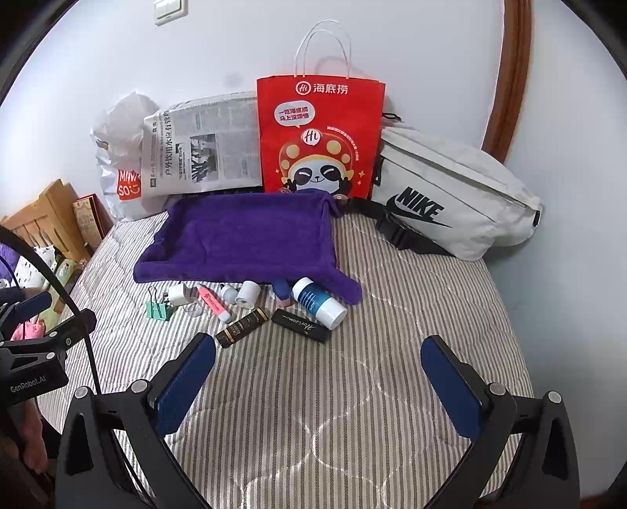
Q: For this image, determine the depth of the spot at column 451, row 156. Reply in plain English.
A: Approximately 34.0 cm.
Q: How far does the spot at column 424, row 322 lie from the point of view of this shot? Reply in plain English.
A: It's roughly 32.8 cm from the lens.
Q: Estimate how far from the lens the spot at column 365, row 271 is. Reply in plain English.
A: 39.3 cm.
